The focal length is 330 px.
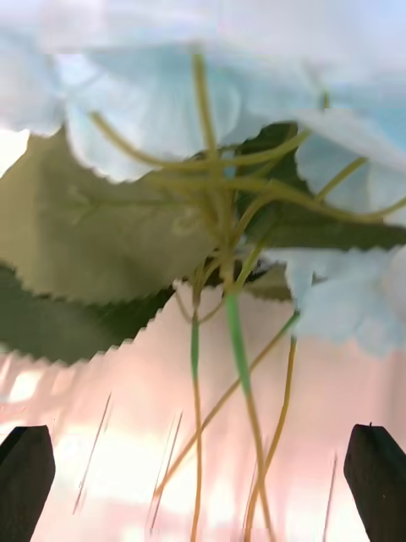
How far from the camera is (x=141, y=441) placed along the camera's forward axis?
0.743 ft

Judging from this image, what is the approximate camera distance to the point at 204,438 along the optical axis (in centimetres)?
22.7

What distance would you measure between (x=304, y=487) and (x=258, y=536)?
43mm

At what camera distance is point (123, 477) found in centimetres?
22.1

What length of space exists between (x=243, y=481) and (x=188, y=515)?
0.042 meters

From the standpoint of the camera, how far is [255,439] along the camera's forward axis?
0.742 feet

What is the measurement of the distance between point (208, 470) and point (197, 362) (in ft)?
0.232

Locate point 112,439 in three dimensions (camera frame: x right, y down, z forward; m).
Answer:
(-0.060, 0.116, 0.227)

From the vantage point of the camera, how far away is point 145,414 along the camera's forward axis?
231 mm

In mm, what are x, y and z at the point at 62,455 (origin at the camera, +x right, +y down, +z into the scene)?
(-95, 126, 224)

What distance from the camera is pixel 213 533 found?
0.212m

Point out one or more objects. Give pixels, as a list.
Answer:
- big green leaf (93,245)

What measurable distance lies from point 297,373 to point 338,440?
52mm

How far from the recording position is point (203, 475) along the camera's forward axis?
0.724 ft

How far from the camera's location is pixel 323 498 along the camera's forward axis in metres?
0.217
